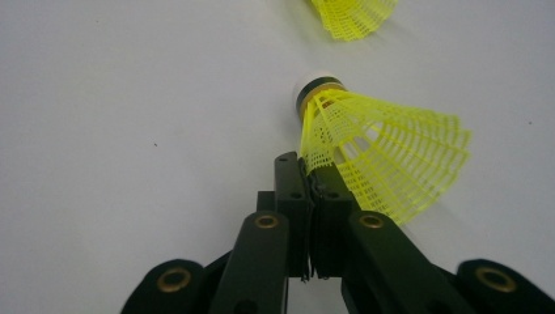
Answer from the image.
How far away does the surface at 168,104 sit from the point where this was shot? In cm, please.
Approximately 15.2 cm.
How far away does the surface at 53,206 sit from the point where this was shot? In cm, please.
Approximately 11.6 cm.
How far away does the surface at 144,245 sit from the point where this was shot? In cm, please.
Approximately 11.2 cm.
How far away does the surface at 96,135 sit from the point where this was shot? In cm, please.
Approximately 13.7 cm.
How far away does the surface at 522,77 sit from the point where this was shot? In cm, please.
Approximately 19.8 cm.
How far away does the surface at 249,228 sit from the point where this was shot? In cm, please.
Approximately 6.9 cm.
